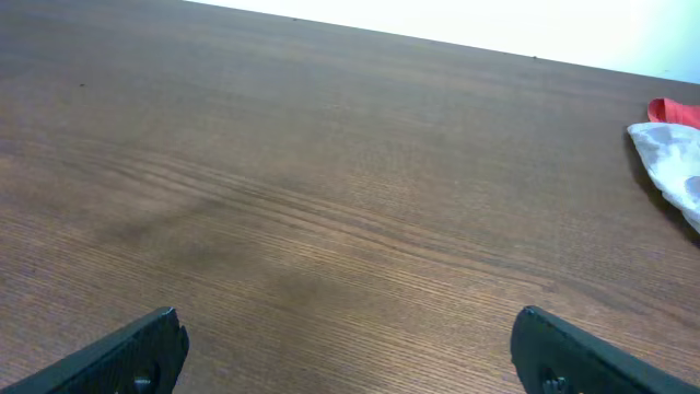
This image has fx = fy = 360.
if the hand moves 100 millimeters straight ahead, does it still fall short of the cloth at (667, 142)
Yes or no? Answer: yes
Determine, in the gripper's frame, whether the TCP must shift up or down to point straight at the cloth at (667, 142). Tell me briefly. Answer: The gripper should go down.
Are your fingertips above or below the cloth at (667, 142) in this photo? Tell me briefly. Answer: The fingertips appear below the cloth at (667, 142) in the photo.
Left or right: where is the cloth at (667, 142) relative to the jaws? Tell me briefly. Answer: Right.
